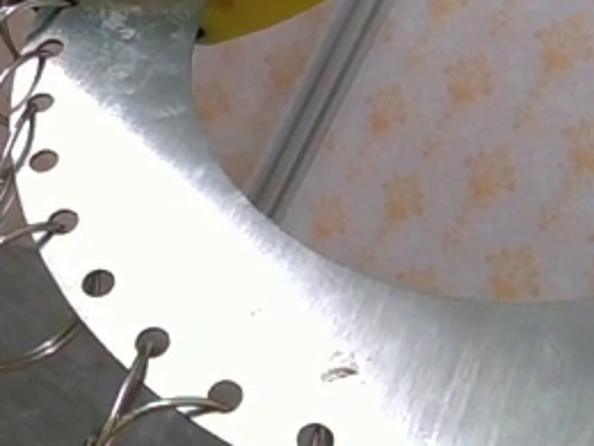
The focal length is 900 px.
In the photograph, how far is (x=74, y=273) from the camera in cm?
11.2

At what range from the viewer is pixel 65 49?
0.14m

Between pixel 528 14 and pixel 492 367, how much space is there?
29.97 inches

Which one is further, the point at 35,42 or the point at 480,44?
the point at 480,44

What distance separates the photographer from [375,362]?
0.338 ft

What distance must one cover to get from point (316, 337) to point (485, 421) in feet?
0.07

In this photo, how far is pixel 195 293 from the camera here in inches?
4.31

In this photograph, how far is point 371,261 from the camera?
2.895 feet

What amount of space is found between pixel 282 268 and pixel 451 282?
28.29 inches

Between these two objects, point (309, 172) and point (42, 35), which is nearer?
point (42, 35)

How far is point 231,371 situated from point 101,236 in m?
0.03

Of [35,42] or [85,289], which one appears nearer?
[85,289]

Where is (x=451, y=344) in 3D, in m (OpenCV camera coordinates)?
(0.017, 0.014, 0.104)

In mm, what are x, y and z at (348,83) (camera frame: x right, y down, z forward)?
(52, -145, 945)

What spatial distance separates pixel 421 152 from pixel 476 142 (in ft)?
0.20

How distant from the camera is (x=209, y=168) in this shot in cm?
12.0

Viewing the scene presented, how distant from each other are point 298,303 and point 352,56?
847 millimetres

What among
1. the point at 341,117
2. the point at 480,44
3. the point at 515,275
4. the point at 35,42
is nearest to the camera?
the point at 35,42

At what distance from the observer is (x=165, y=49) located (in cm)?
13.5

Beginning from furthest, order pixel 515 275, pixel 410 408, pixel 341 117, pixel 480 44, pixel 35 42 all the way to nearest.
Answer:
pixel 341 117
pixel 480 44
pixel 515 275
pixel 35 42
pixel 410 408

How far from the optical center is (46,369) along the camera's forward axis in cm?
59.5

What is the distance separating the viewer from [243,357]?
0.10 m

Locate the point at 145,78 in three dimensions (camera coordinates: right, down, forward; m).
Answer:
(-0.023, -0.021, 0.131)
